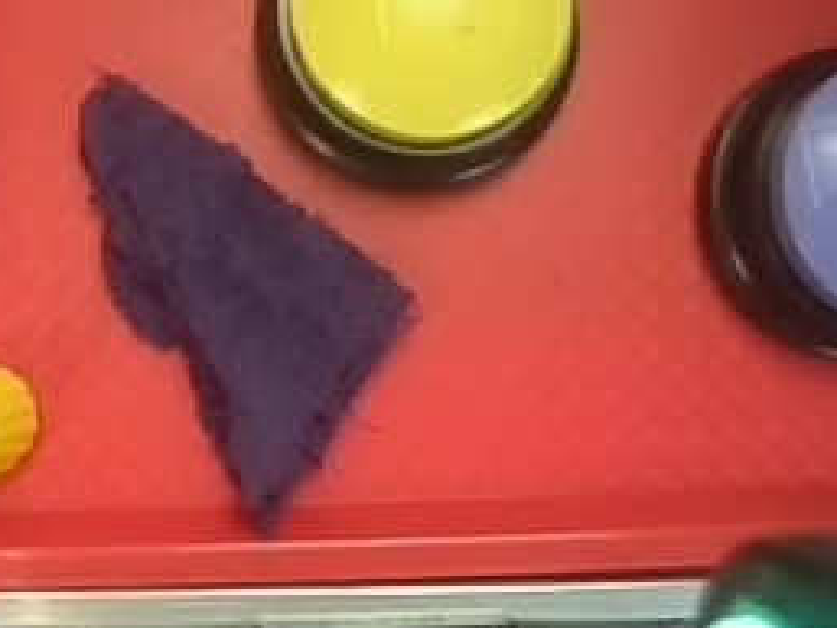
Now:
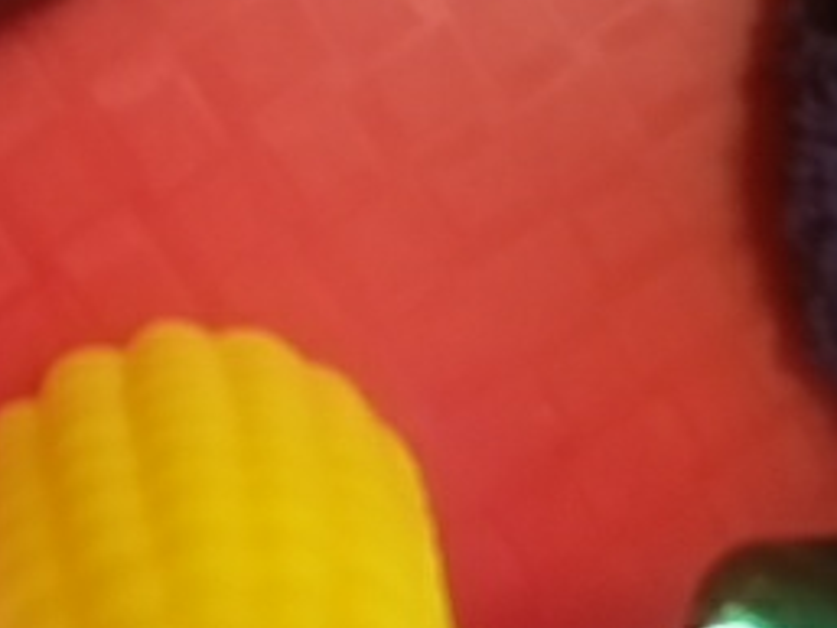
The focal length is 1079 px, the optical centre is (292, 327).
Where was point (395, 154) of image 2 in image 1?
[14, 311]
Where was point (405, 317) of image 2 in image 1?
[26, 351]
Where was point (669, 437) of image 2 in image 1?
[108, 366]
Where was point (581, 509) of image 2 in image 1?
[88, 391]
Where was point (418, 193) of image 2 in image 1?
[22, 319]
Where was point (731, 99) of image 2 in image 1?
[101, 273]
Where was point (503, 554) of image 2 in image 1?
[69, 408]
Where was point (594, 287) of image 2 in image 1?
[75, 331]
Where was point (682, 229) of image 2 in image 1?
[96, 310]
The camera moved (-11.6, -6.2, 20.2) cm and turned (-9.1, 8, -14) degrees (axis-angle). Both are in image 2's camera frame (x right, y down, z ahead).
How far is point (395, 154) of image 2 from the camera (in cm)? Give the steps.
Same point in image 1: (14, 311)
Lens distortion: small
With the camera's turn undone = (14, 311) rotated by (9.1, -8, 14) degrees = (-125, 43)
Disparity in x = -125 − 395 = -520 px
Pixels from centre = -125 − 292 = -417 px
Depth = (focal length × move right − pixels from centre × move ahead) ÷ disparity = (1079 × (-11.6) − (-417) × 20.2) ÷ (-520) = (-12516.4 − (-8423.4)) ÷ (-520) = -4093 ÷ (-520) = 7.9 cm
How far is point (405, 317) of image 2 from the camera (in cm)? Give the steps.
Same point in image 1: (26, 351)
Lens distortion: small
With the camera's turn undone = (26, 351) rotated by (9.1, -8, 14) degrees = (-121, 89)
Disparity in x = -121 − 405 = -526 px
Pixels from centre = -121 − 292 = -413 px
Depth = (focal length × move right − pixels from centre × move ahead) ÷ disparity = (1079 × (-11.6) − (-413) × 20.2) ÷ (-526) = (-12516.4 − (-8342.6)) ÷ (-526) = -4173.8 ÷ (-526) = 7.9 cm
